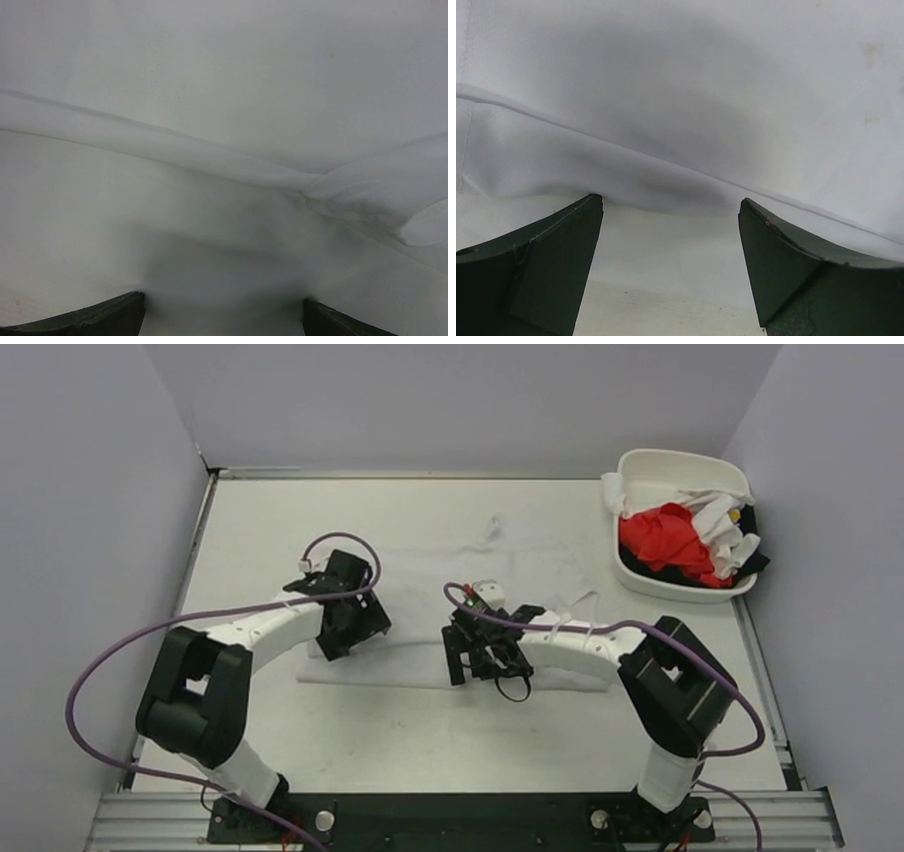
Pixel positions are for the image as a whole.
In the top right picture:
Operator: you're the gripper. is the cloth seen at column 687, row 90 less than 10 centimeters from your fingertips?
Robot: Yep.
